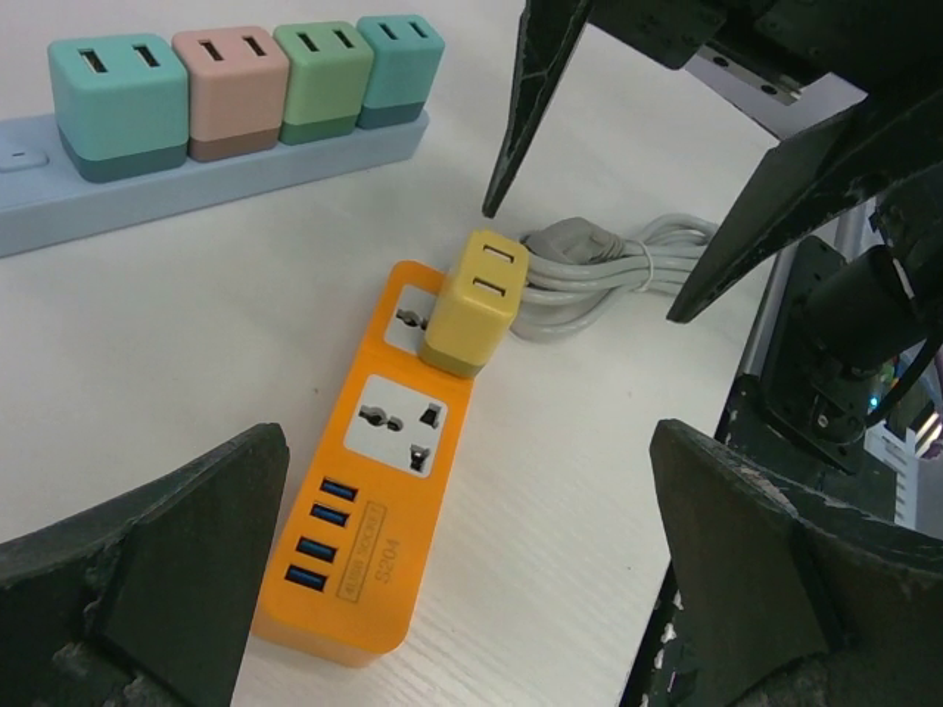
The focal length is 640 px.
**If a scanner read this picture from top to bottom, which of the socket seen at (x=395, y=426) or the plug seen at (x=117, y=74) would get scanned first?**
the plug

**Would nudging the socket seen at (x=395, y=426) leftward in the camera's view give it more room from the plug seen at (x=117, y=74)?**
no

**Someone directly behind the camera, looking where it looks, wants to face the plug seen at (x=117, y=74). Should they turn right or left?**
left

